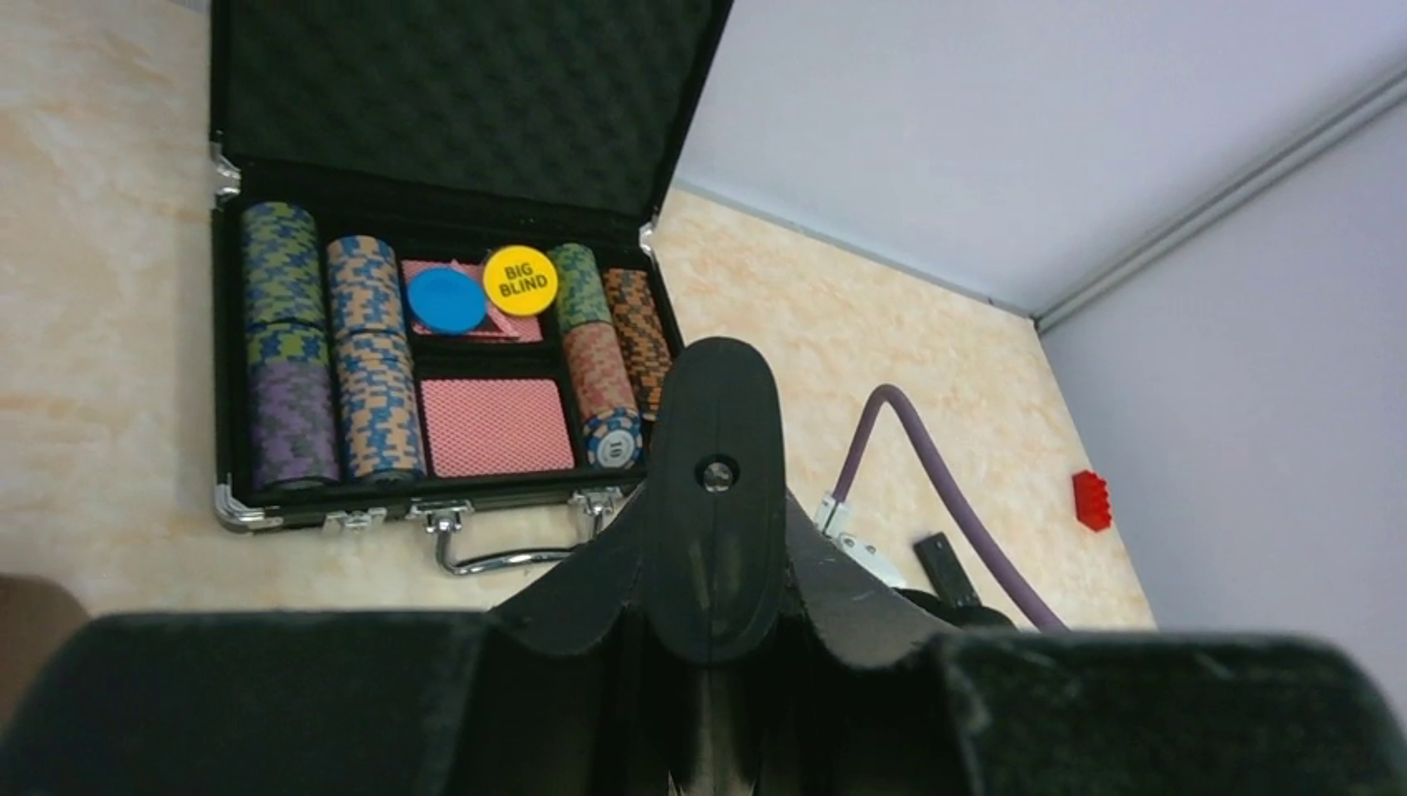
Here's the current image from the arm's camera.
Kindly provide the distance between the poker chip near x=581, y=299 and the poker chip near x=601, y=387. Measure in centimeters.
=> Around 7.1 centimetres
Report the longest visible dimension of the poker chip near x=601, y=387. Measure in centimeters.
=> Around 10.1 centimetres
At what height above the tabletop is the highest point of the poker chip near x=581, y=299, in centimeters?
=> Around 4.8 centimetres
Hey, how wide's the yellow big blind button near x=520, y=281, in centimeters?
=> Around 4.9 centimetres
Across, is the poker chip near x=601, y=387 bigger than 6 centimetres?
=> No
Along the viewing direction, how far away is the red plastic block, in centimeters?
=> Around 80.5 centimetres
